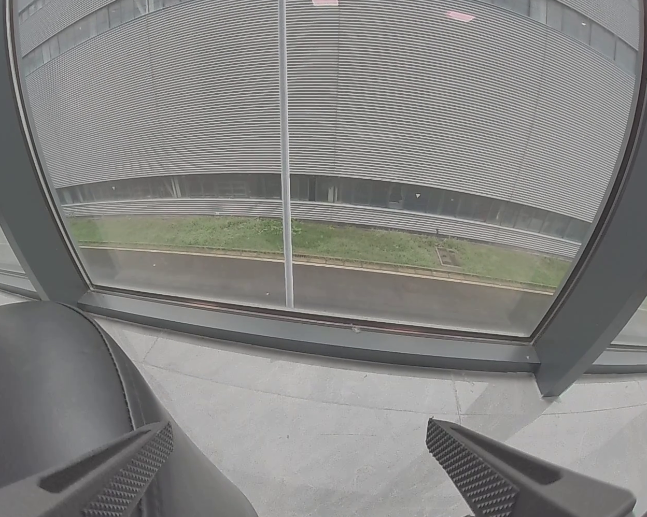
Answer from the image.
How far off is the spot at 387,387 from whoever took this picture (centimeters)? A rough figure will do. Answer in JSON. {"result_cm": 56}
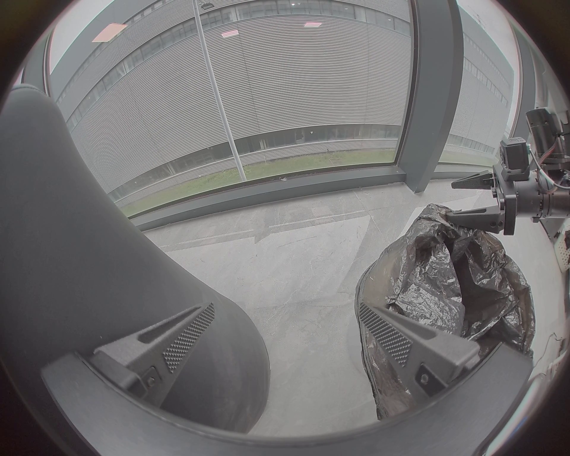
How far off is the spot at 385,152 from whoever took this picture (centimeters)? A rough figure will do. Answer in JSON. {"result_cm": 53}
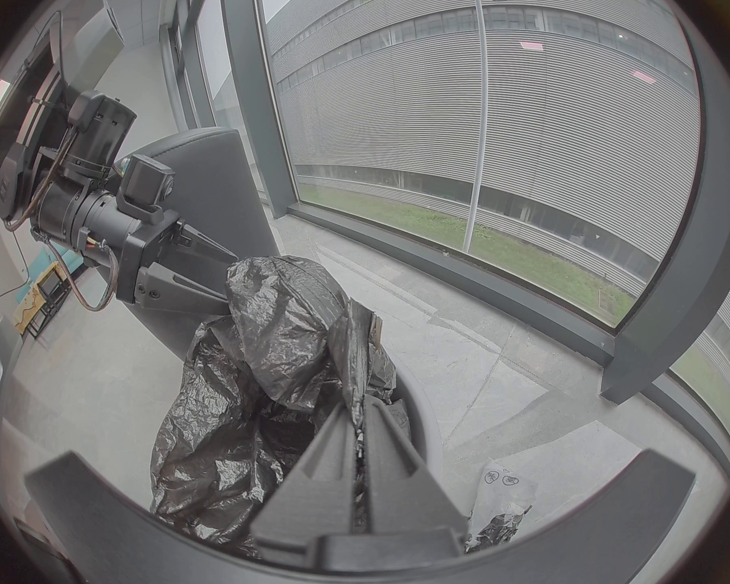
How far off is the spot at 413,297 from whoever took this picture (centimeters)? A rough figure will do. Answer in JSON. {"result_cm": 53}
